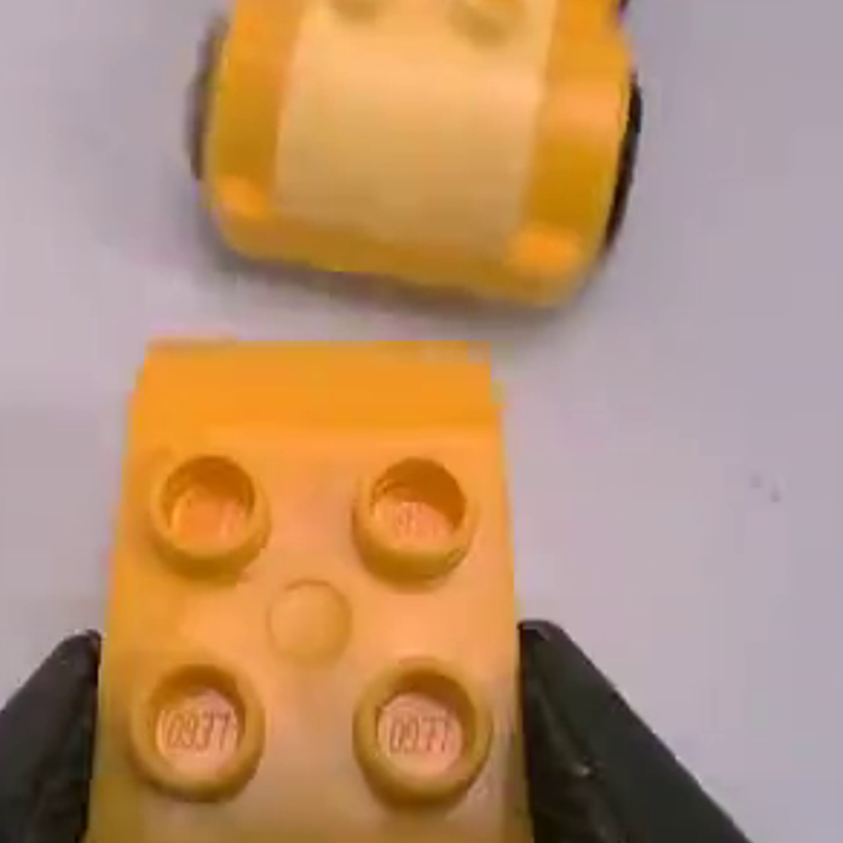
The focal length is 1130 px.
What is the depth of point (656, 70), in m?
0.192
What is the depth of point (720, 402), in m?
0.159
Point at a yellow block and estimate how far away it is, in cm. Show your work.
Location: (304, 783)
Edges: (105, 653), (515, 653)
Apparent size = 515 - 105 = 410 px
True size ~ 3.1 cm
Distance = focal length * true size / apparent size = 1130 * 3.1 / 410 = 8.5 cm
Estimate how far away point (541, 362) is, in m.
0.162
